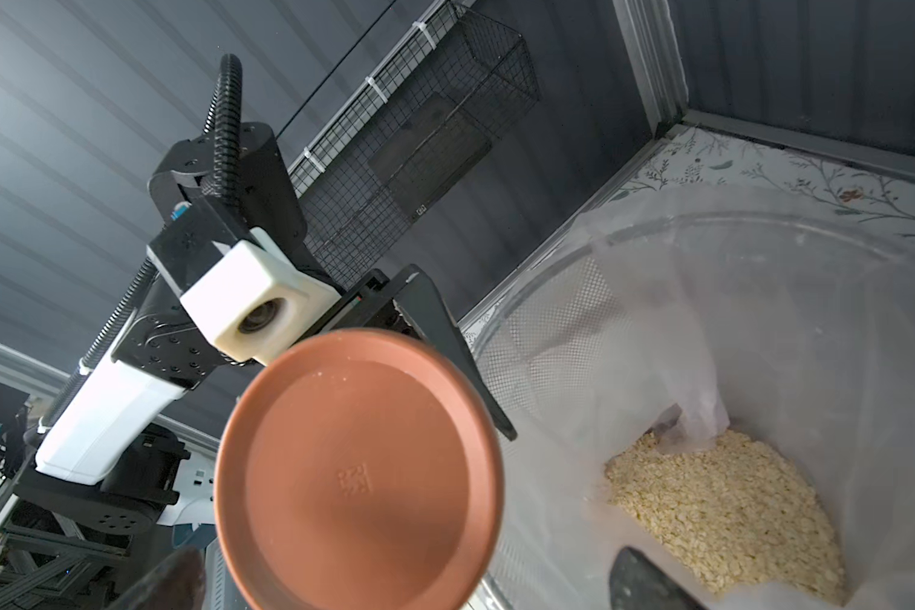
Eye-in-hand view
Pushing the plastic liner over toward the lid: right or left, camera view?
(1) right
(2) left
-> (2) left
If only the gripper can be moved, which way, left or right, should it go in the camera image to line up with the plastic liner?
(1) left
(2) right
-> (2) right
